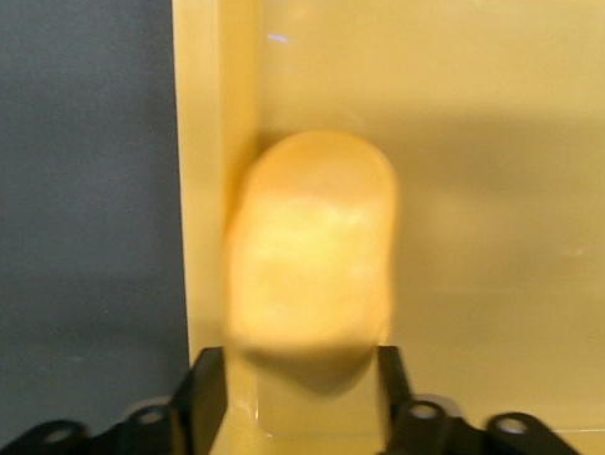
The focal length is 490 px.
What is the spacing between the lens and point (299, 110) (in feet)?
0.599

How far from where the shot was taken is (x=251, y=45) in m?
0.169

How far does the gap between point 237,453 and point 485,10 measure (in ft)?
0.698

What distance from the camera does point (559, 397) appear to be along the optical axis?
243 mm

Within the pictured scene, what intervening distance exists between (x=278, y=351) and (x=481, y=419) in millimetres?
147

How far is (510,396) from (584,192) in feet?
0.362

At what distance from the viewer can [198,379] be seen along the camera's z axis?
141 millimetres

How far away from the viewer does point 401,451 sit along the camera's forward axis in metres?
0.098

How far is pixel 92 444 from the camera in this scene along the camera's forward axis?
0.116 metres

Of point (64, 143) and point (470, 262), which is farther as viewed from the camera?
point (470, 262)

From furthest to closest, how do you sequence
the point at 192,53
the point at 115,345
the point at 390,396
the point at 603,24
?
1. the point at 115,345
2. the point at 603,24
3. the point at 192,53
4. the point at 390,396

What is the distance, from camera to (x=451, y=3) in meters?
0.170

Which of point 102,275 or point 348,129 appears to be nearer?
point 348,129

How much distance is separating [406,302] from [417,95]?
9.1 cm

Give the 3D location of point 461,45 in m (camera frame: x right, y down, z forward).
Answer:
(0.060, -0.068, 0.176)

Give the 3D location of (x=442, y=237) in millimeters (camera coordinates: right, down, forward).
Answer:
(60, 4, 206)

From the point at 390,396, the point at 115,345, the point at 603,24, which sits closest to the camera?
the point at 390,396

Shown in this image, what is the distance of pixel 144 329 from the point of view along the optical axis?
0.223m

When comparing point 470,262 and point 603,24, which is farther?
point 470,262

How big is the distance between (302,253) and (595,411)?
0.666 feet

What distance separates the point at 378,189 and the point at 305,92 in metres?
0.054

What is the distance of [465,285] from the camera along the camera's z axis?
0.706 feet

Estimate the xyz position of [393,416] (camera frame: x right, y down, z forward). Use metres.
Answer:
(0.023, 0.048, 0.123)
